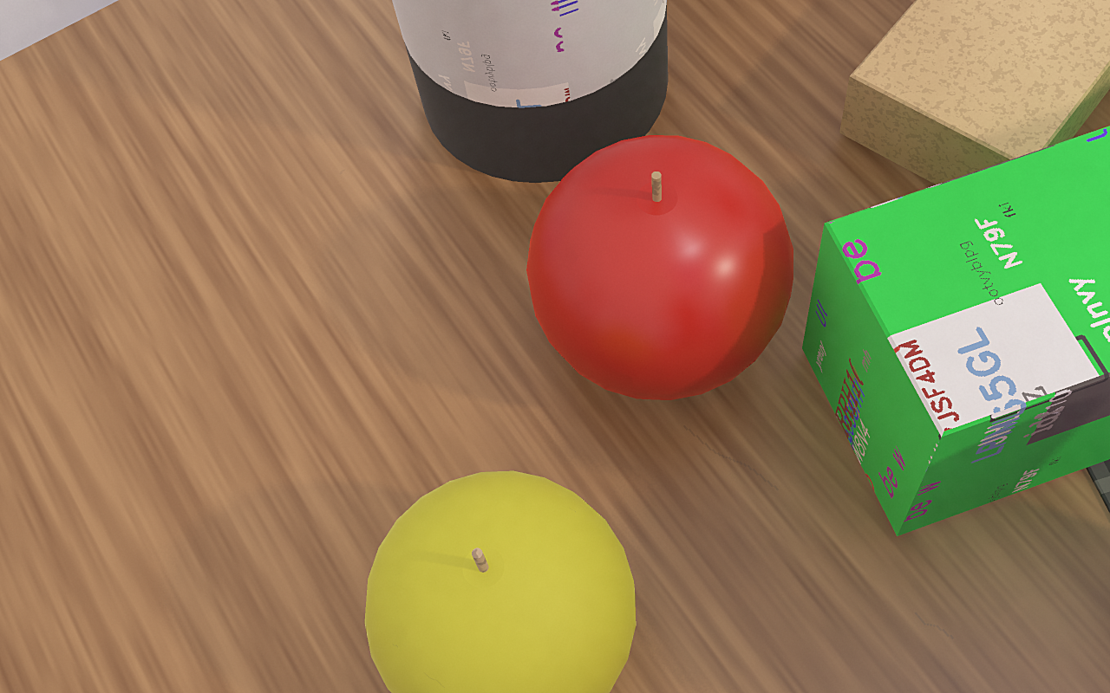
Query: What distance separates the spot at pixel [632, 677] from the camera?
Result: 13.3 inches
Query: Which has the larger distance to the camera, the spot at pixel [875, 380] or the spot at pixel [310, 378]?
Result: the spot at pixel [310, 378]
Query: What distance separates the spot at pixel [419, 631] from the camera?
Result: 11.4 inches
Query: Which has the lower depth value, the spot at pixel [669, 50] or the spot at pixel [678, 344]?
Result: the spot at pixel [678, 344]
Query: Give me the range from the camera to the spot at pixel [928, 614].
Result: 13.4 inches
Query: I want to know how far the spot at pixel [632, 677] is from the spot at pixel [928, 614].
Result: 3.3 inches
